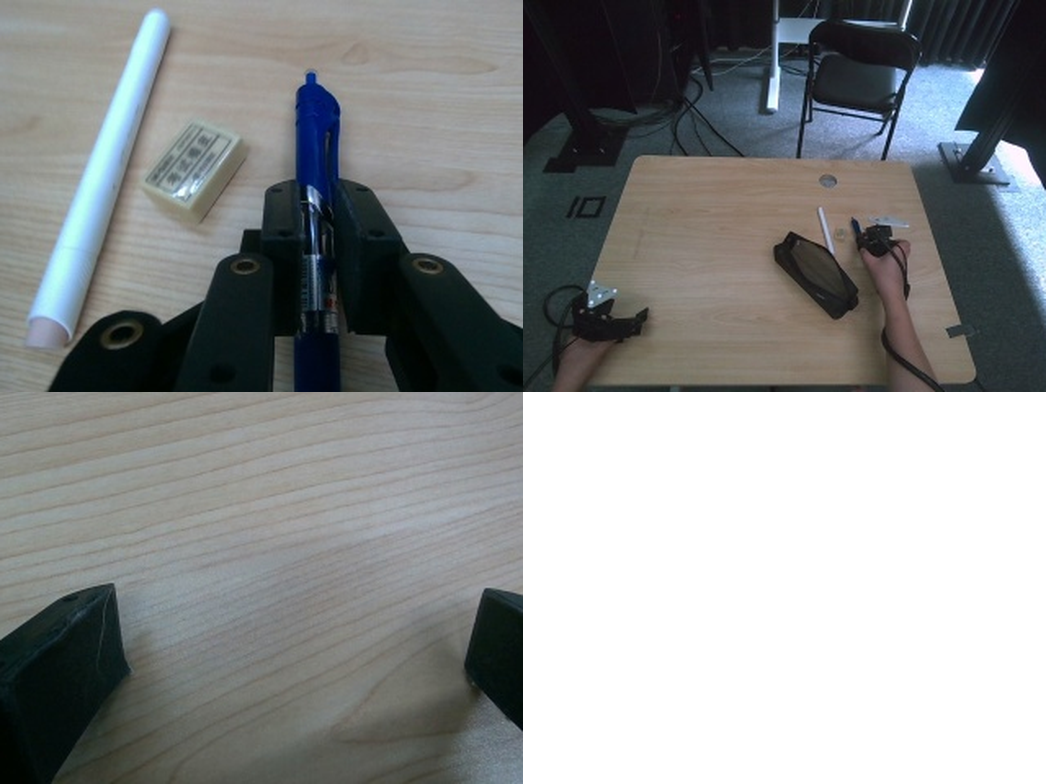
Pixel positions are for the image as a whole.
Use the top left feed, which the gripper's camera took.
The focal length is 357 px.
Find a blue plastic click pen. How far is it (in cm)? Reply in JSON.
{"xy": [316, 154], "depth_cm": 10.8}
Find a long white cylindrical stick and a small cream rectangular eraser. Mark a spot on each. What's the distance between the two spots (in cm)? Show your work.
Long white cylindrical stick: pixel (103, 175), depth: about 12.3 cm
Small cream rectangular eraser: pixel (195, 171), depth: about 11.9 cm
Difference across the image: about 3.3 cm
Depth difference = 12.3 - 11.9 = 0.4 cm
Straight-line distance = sqrt(difference across the image^2 + depth difference^2) = sqrt(3.3^2 + 0.4^2) = 3.3 cm
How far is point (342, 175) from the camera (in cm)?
11.8
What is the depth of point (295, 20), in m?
0.174
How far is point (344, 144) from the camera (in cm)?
13.0
